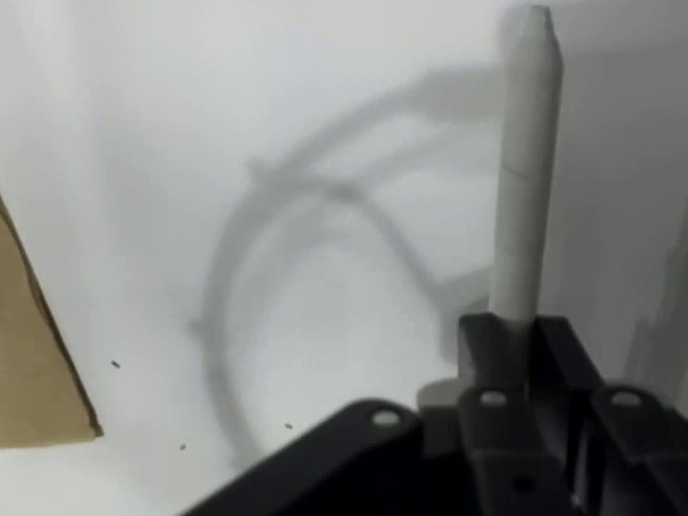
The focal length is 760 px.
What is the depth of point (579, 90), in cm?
21.7
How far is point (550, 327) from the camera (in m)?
0.16
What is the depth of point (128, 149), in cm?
24.8
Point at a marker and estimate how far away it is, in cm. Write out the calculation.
Pixel: (529, 155)
Edges: (498, 188), (549, 191)
Size in the image = sqrt((549 - 498)^2 + (191 - 188)^2) = 51 px
Actual size: about 1.0 cm
Distance from the camera = focal length * actual size / size in the image = 760 * 1.0 / 51 = 14.9 cm
